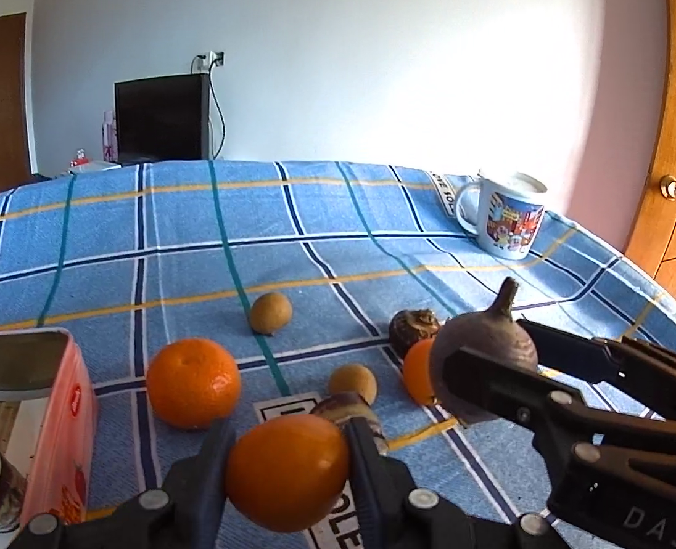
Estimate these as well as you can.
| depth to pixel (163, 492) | 6.7 cm |
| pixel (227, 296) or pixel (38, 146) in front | pixel (227, 296) |
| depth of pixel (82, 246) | 28.3 cm |
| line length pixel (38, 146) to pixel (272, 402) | 431.9 cm |
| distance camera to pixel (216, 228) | 34.2 cm |
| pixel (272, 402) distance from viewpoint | 18.7 cm |
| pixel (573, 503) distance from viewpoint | 6.4 cm |
